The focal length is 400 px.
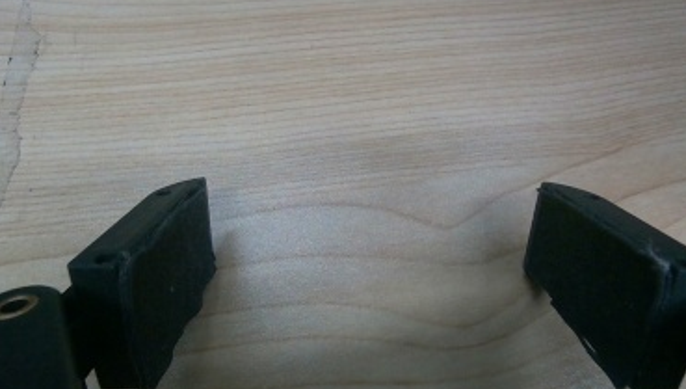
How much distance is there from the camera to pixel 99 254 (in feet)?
0.207

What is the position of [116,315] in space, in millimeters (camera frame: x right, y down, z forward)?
(-36, 19, 63)

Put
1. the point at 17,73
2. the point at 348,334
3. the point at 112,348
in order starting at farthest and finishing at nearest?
the point at 17,73, the point at 348,334, the point at 112,348

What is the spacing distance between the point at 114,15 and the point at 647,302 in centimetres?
17.8

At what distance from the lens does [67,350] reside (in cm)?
5.2

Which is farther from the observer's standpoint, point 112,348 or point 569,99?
point 569,99

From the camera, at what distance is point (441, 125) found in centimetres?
13.6

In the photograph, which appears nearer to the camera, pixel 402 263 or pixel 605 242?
pixel 605 242

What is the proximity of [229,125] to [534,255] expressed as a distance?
0.098 metres

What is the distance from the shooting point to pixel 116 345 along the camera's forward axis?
6.4 centimetres

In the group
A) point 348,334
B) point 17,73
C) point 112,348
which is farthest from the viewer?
point 17,73

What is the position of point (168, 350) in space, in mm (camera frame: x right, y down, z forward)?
(-33, 29, 74)

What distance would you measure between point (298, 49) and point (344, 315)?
0.094m

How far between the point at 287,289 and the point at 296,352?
17 millimetres

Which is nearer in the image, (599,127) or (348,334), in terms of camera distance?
(348,334)

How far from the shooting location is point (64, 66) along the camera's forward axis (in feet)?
0.448

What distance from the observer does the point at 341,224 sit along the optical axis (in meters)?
0.121

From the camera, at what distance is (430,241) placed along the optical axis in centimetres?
12.1

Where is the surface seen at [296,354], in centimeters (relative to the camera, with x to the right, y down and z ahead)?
(-1.2, 4.2, 10.7)

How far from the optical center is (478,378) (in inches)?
4.23

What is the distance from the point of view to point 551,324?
0.375ft

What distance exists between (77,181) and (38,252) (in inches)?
0.90

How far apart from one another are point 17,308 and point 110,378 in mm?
18
